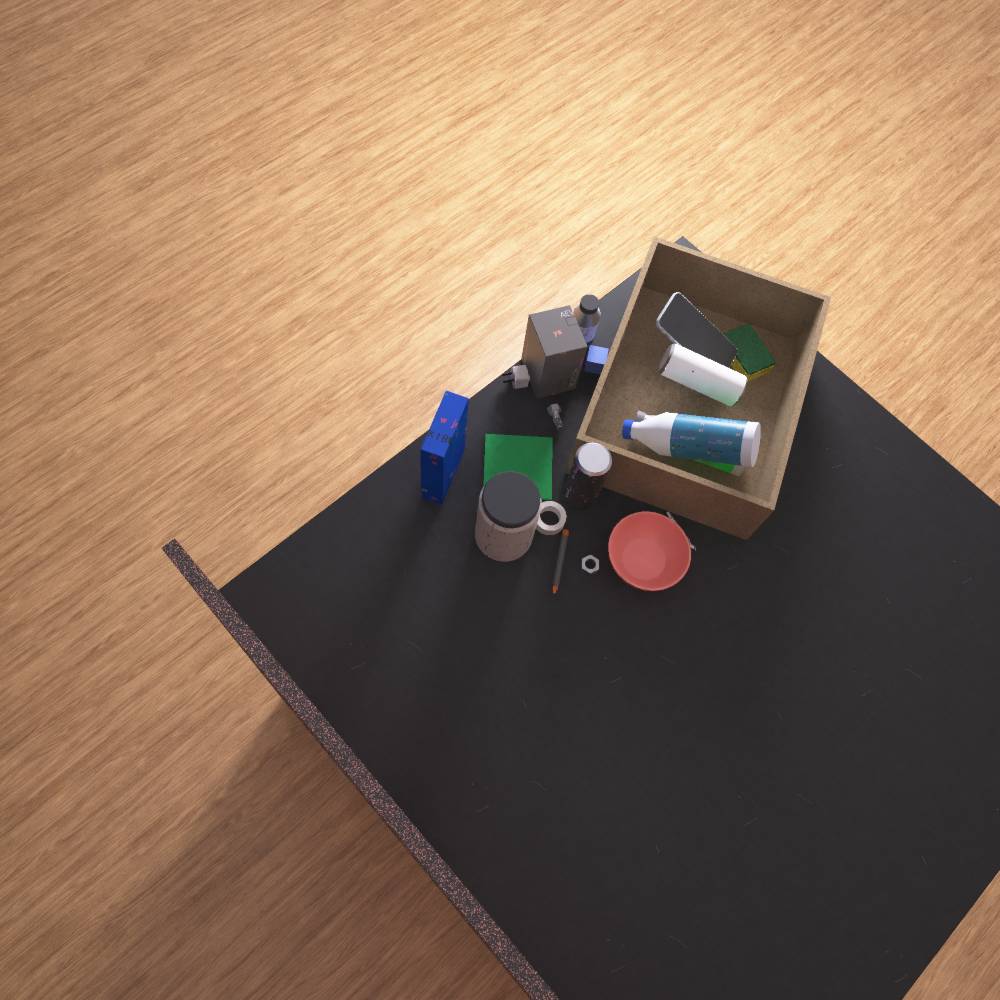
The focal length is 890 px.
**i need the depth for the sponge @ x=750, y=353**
approx. 1.48 m

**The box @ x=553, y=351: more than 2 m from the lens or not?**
no

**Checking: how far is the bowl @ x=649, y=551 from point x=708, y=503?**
approx. 0.12 m

